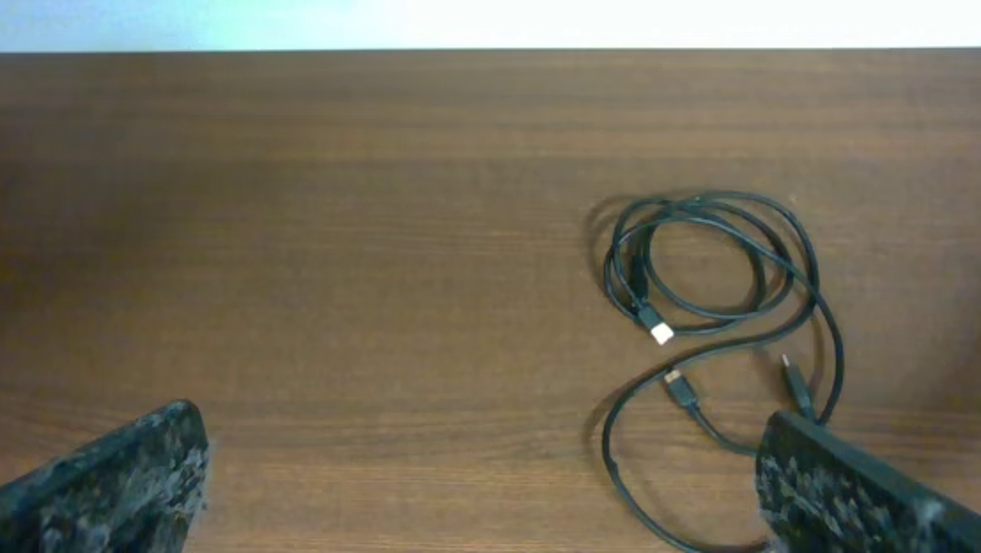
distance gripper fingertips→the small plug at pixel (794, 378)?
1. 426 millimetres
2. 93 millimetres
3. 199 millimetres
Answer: 1. 426 millimetres
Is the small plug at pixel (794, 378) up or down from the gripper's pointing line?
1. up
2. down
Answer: 2. down
